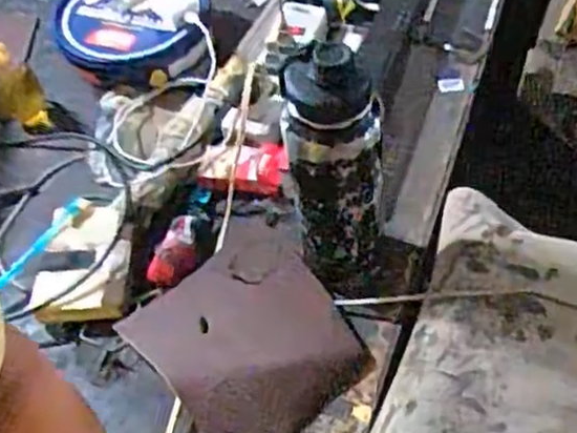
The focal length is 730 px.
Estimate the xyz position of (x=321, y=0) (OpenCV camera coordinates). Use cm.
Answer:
(4.8, -30.5, 104.7)

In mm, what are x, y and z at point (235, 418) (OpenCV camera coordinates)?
(-50, 192, 696)

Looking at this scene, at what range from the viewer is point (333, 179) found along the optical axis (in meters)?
0.63

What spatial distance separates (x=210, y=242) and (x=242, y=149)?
12.0 centimetres

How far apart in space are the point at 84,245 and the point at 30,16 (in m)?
0.48

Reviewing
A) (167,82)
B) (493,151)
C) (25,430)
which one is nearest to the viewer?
(25,430)

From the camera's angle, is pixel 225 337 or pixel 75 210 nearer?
pixel 225 337

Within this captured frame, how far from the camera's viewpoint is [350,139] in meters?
0.60

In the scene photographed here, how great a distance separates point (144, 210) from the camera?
828 mm

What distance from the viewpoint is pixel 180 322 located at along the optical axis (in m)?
0.75

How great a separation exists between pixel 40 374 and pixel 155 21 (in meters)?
0.59

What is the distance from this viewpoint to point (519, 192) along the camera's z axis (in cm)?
110.3

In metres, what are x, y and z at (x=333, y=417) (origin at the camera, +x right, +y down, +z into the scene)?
(0.043, 0.192, 0.694)

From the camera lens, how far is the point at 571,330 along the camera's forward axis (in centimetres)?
67.9

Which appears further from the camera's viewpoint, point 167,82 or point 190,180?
point 167,82

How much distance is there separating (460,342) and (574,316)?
0.12 metres

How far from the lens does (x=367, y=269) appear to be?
75.6 cm

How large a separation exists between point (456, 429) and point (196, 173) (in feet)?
1.38

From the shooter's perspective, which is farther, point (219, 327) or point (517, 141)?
point (517, 141)

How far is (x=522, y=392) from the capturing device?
2.101ft

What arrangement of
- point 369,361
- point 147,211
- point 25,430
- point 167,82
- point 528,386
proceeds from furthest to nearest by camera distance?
point 167,82 > point 147,211 > point 369,361 > point 528,386 > point 25,430

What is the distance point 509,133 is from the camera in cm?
102.4

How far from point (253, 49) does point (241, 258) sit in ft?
1.08
